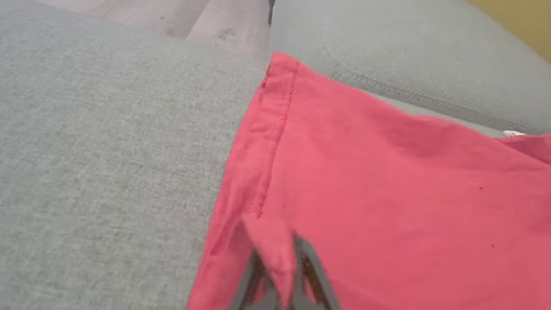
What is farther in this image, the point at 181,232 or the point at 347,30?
the point at 347,30

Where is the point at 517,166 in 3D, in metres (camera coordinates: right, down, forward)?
(0.147, 0.007, 0.247)

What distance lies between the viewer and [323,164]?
0.214 metres

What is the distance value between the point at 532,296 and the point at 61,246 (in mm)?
191

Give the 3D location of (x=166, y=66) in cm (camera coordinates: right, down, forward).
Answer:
(-7.1, -5.7, 28.2)

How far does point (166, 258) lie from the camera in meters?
0.145

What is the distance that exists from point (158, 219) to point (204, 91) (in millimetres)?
120

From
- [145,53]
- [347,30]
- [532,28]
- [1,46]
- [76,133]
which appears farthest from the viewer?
[532,28]

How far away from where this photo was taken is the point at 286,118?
0.241 m

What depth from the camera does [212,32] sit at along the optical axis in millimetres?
1451

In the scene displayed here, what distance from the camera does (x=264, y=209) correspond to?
173 millimetres

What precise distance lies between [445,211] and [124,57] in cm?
21.5

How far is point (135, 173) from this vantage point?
178mm

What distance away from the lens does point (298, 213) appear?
0.178m

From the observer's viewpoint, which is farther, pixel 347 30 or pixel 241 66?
pixel 347 30

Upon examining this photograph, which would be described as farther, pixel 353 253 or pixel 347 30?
pixel 347 30

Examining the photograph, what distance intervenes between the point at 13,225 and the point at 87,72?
12.7 centimetres

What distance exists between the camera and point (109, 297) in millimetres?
127

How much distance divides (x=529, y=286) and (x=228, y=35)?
140.1 centimetres

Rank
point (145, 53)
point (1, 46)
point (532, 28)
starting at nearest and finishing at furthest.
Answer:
point (1, 46), point (145, 53), point (532, 28)

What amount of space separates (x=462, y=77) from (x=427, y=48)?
69 mm

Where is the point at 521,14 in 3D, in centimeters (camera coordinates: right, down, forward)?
(64.7, -36.7, 111.7)

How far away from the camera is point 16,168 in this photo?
16.3 cm
